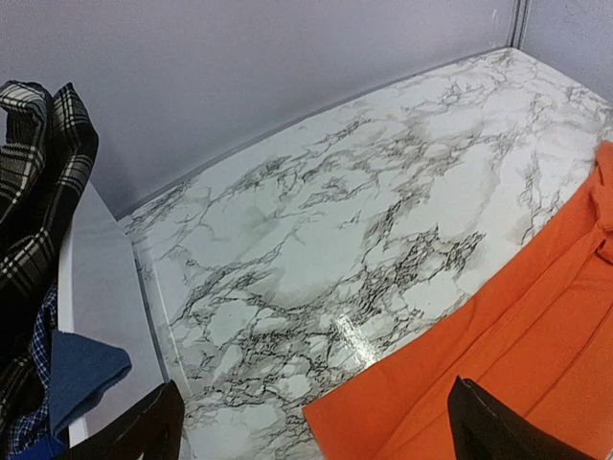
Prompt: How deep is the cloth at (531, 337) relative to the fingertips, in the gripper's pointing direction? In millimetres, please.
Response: 128 millimetres

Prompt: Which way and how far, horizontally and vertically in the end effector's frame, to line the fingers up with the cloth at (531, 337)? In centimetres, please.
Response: 21.0 centimetres right / 10.7 centimetres down

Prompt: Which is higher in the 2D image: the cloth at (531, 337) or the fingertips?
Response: the cloth at (531, 337)

